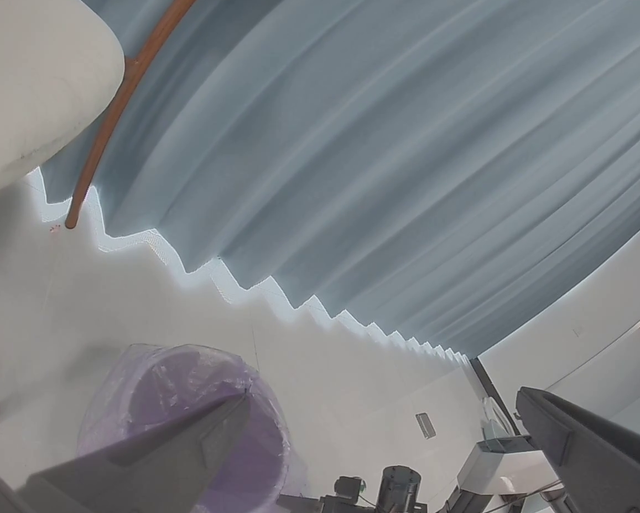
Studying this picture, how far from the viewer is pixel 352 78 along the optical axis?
48.2 centimetres

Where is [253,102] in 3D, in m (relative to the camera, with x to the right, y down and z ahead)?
(-0.147, -0.316, 0.554)

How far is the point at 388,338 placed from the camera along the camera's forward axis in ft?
4.600

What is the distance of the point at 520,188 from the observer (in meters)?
0.815

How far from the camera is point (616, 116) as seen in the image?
2.038ft

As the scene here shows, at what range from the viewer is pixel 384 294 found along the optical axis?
111.1cm

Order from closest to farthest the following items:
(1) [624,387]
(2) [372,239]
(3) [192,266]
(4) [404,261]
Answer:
1. (3) [192,266]
2. (2) [372,239]
3. (4) [404,261]
4. (1) [624,387]

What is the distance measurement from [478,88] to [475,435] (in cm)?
180.3

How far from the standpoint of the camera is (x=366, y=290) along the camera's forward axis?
103.2 cm

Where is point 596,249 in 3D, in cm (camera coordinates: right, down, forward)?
(190.6, -4.9, 141.2)

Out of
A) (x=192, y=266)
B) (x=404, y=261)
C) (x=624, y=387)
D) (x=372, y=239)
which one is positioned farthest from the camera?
(x=624, y=387)

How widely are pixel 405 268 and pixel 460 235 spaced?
23.5cm

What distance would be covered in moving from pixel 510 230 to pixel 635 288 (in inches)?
79.90

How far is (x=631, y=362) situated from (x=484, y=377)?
1.348 m

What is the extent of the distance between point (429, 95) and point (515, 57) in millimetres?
227

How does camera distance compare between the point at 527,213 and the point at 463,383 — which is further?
the point at 463,383

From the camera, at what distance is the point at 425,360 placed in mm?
1557

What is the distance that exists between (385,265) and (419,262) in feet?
0.449

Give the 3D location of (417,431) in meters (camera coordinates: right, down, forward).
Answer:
(0.376, 0.730, 1.020)

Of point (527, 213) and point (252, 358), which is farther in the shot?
point (527, 213)

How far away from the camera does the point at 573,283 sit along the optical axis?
173.0 cm

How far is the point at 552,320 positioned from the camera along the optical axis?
1.910 metres

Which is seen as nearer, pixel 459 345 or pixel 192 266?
pixel 192 266
